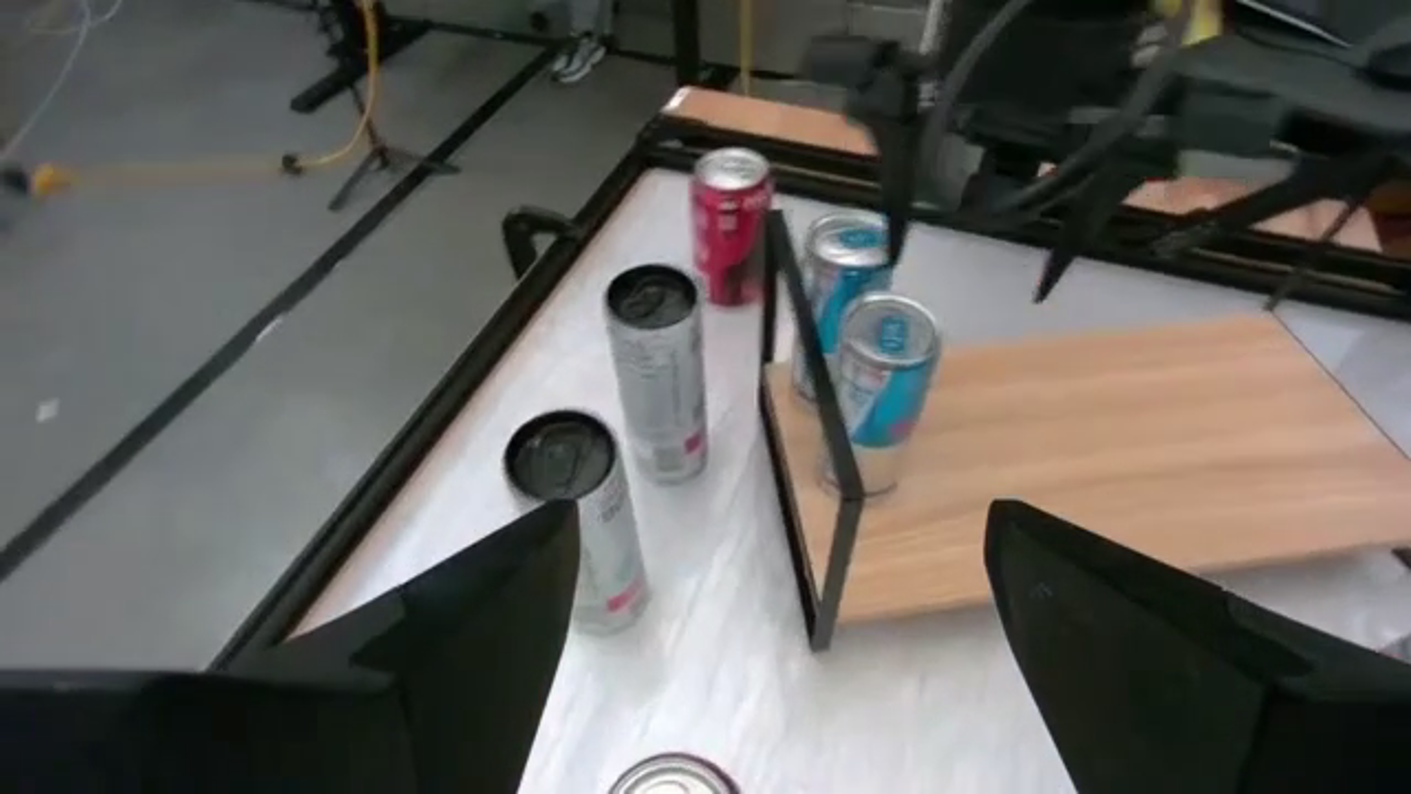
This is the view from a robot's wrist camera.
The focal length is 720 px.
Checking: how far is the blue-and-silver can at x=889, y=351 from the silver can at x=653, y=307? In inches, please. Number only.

5.3

